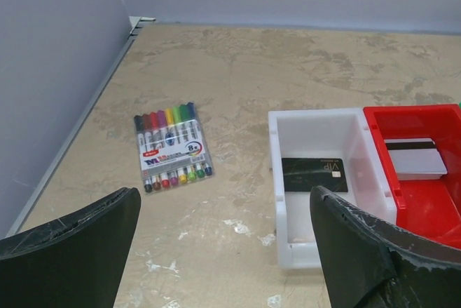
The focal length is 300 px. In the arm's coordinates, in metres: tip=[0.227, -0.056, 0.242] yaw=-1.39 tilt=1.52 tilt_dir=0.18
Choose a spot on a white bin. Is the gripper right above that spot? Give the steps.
White bin: at (324, 132)
Where the gripper would land: (245, 299)
Offset right in the picture ≈ 0.111 m
Offset up in the picture ≈ 0.188 m
Picture right, in the arm's axes = (cos(yaw), sin(yaw)) = (cos(-1.39), sin(-1.39)) = (0.180, -0.984)
Picture up, in the arm's axes = (-sin(yaw), cos(yaw)) = (0.984, 0.180)
Move = offset right × picture right + offset up × picture up = 0.111 × (0.180, -0.984) + 0.188 × (0.984, 0.180) = (0.205, -0.075) m
Goal = tip + move = (0.227, -0.056) + (0.205, -0.075) = (0.432, -0.131) m
Distance to move = √(0.205² + (-0.075)²) = 0.218 m
Lined up (within 0.02 m)? 0.218 ≥ 0.02, so no
